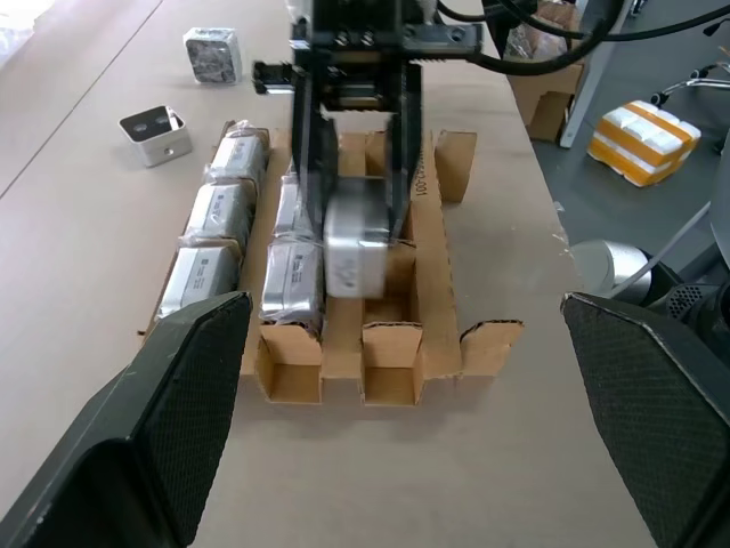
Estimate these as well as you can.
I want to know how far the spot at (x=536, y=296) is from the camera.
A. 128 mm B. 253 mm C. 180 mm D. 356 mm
B
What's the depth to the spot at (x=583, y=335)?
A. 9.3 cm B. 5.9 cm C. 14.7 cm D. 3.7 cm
A
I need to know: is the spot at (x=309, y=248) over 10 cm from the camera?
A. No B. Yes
B
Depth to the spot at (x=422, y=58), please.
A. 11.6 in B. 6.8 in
B
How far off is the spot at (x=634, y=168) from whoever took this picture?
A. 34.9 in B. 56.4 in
B
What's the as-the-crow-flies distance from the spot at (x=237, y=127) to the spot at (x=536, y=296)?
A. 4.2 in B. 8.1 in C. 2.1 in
B
